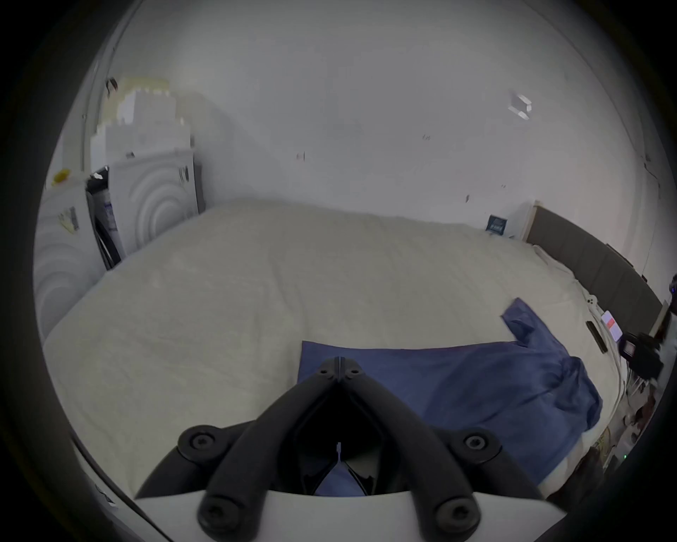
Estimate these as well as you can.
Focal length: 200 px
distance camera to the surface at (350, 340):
28 centimetres.
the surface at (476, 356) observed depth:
25 centimetres.
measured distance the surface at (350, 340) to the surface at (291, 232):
42 centimetres.
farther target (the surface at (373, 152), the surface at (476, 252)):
The surface at (373, 152).
